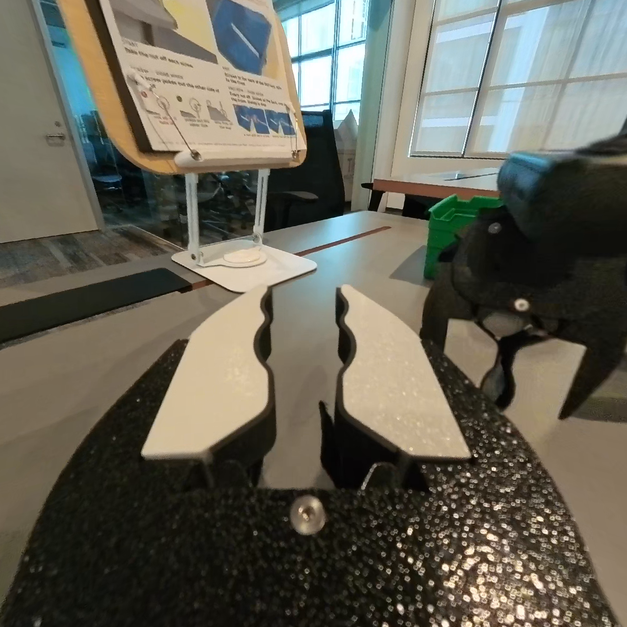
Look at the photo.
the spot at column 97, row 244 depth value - 8.9ft
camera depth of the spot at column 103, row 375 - 0.8ft
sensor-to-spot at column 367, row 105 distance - 12.7ft
